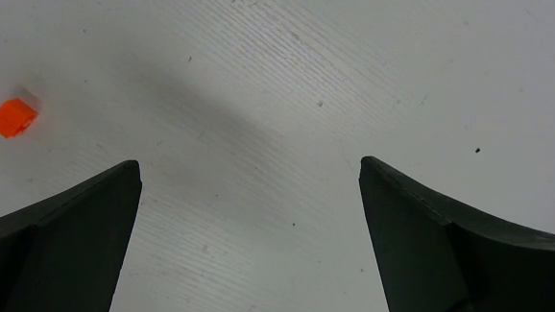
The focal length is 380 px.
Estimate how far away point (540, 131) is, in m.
0.285
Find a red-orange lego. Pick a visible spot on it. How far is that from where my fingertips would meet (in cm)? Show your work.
Where the fingertips would meet: pixel (249, 167), depth ≈ 14.9 cm
Red-orange lego: pixel (14, 115), depth ≈ 20.0 cm
Forward = object depth - fingertip depth = 20.0 - 14.9 = 5.1 cm
Right of the fingertips ≈ -12.7 cm
Down from the fingertips ≈ -2.0 cm
Total distance = √(forward² + right² + down²) = √(5.1² + (-12.7)² + (-2.0)²) = 13.8 cm
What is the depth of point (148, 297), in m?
0.246
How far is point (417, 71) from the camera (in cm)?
25.6
